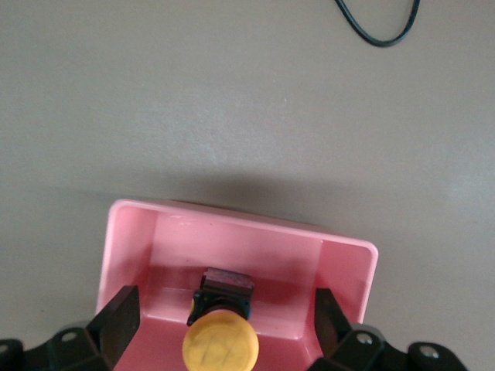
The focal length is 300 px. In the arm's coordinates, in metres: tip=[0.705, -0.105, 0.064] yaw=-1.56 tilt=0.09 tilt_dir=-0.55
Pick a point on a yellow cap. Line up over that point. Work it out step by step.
Yellow cap: at (220, 342)
Where the gripper would land: (230, 262)
Gap right in the image ≈ -0.005 m
Gap up in the image ≈ -0.017 m
Image right, in the arm's axes = (cos(yaw), sin(yaw)) = (cos(-1.56), sin(-1.56)) = (0.011, -1.000)
Image up, in the arm's axes = (-sin(yaw), cos(yaw)) = (1.000, 0.011)
Move = gap right × image right + gap up × image up = -0.005 × (0.011, -1.000) + (-0.017) × (1.000, 0.011) = (-0.017, 0.005) m
New position = tip + move = (0.705, -0.105) + (-0.017, 0.005) = (0.688, -0.100) m
Distance to move = √((-0.017)² + 0.005²) = 0.018 m
Lined up already (within 0.02 m)? 0.018 < 0.02, so yes
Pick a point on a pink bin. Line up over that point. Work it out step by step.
Pink bin: at (160, 246)
Where the gripper would land: (230, 262)
Gap right in the image ≈ -0.053 m
Gap up in the image ≈ 0.014 m
Image right, in the arm's axes = (cos(yaw), sin(yaw)) = (cos(-1.56), sin(-1.56)) = (0.011, -1.000)
Image up, in the arm's axes = (-sin(yaw), cos(yaw)) = (1.000, 0.011)
Move = gap right × image right + gap up × image up = -0.053 × (0.011, -1.000) + 0.014 × (1.000, 0.011) = (0.013, 0.053) m
New position = tip + move = (0.705, -0.105) + (0.013, 0.053) = (0.718, -0.052) m
Distance to move = √(0.013² + 0.053²) = 0.055 m
Lined up already (within 0.02 m)? 0.055 ≥ 0.02, so no
